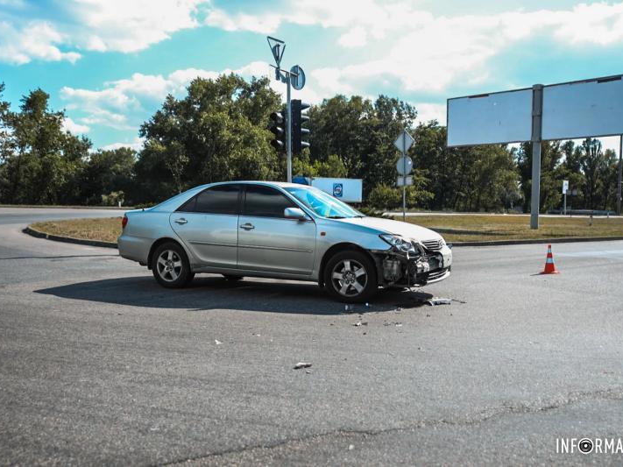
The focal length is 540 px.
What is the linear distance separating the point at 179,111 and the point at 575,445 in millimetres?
65429

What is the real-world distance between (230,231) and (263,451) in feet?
17.4

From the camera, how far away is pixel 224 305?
7.08 m

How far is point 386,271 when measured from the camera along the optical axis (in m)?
6.99

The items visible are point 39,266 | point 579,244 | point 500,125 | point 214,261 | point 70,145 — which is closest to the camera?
point 214,261

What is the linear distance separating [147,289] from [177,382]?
455 cm

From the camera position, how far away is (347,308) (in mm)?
6874

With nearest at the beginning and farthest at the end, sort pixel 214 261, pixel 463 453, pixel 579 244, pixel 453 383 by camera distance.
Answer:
pixel 463 453
pixel 453 383
pixel 214 261
pixel 579 244

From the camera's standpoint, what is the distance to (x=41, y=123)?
6595cm

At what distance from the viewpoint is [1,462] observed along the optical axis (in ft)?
9.11

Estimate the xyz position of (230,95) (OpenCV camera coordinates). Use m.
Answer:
(-10.12, -17.38, 68.40)

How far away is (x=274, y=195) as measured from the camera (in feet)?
26.0

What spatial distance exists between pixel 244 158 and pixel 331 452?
56.5 m

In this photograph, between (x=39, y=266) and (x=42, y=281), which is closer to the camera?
(x=42, y=281)

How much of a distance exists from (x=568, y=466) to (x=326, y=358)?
7.20ft

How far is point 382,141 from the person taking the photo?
77912 mm

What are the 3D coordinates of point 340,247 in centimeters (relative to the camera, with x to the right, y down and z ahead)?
(39, 19, 730)

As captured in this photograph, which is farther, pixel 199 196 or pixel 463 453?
pixel 199 196

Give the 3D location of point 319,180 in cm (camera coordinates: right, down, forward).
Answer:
(62, -419, 4265)

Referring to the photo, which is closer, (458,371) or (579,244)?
(458,371)

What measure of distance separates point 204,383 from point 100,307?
11.1ft

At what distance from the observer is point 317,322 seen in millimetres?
6082

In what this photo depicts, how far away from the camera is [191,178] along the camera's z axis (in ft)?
196
